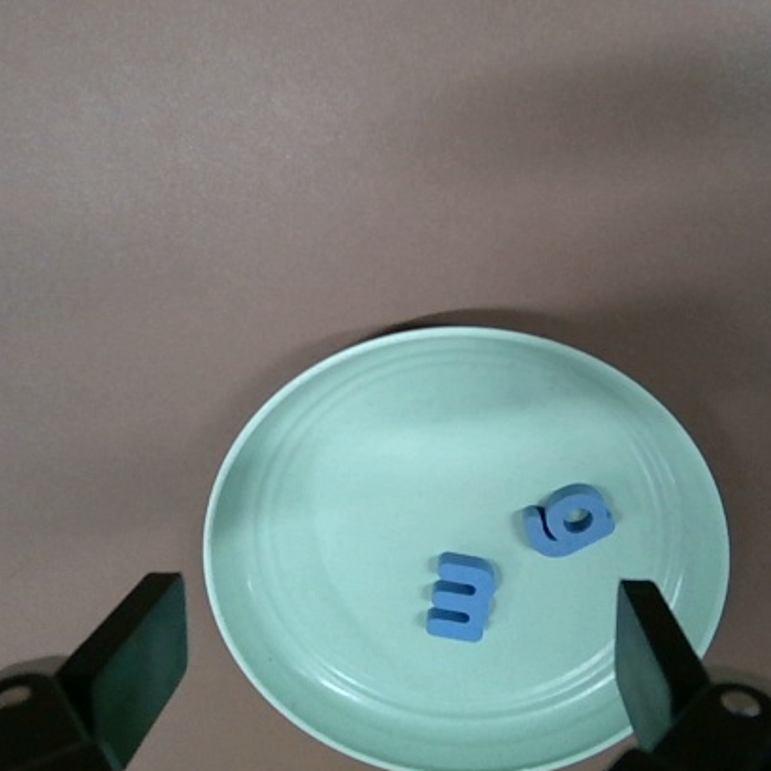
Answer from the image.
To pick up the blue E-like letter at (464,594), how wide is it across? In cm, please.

2.5 centimeters

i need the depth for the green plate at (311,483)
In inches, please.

11.6 inches

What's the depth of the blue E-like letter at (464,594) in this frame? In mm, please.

299 millimeters

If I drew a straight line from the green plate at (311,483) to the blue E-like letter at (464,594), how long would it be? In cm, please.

7.7 centimeters

